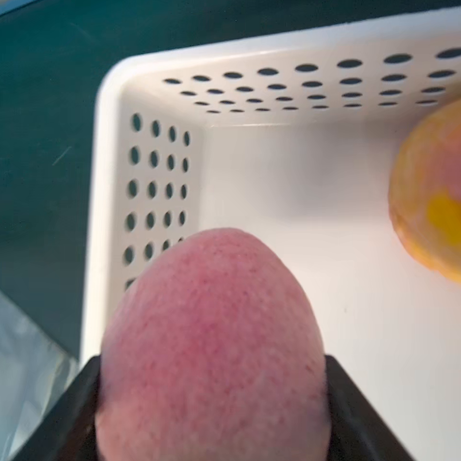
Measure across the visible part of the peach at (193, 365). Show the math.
Real size ≈ 5.4 cm
Edges: (101, 365), (324, 365)
Size in the image = 324 - 101 = 223 px
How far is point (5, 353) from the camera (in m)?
0.294
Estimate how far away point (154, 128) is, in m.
0.172
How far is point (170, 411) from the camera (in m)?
0.067
